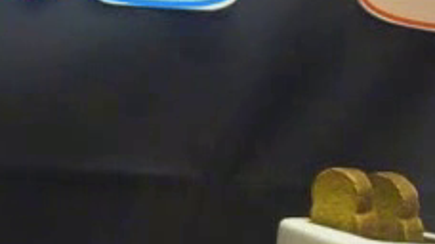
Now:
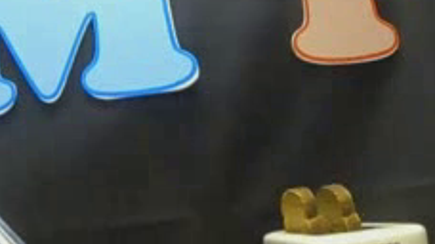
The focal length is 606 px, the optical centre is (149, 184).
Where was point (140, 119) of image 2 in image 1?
[147, 39]
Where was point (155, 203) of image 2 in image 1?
[143, 151]
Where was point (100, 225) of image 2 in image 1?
[64, 169]
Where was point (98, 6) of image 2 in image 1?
out of view
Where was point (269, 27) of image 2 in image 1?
out of view
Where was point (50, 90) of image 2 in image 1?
out of view
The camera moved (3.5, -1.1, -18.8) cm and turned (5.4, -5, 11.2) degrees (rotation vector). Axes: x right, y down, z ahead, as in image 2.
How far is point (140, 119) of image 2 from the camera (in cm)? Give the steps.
Match in image 1: (147, 39)
Lens distortion: too large to triangulate
Estimated depth ~ 77.7 cm
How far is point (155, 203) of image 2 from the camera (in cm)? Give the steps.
Match in image 1: (143, 151)
Lens distortion: too large to triangulate
Estimated depth ~ 77.2 cm
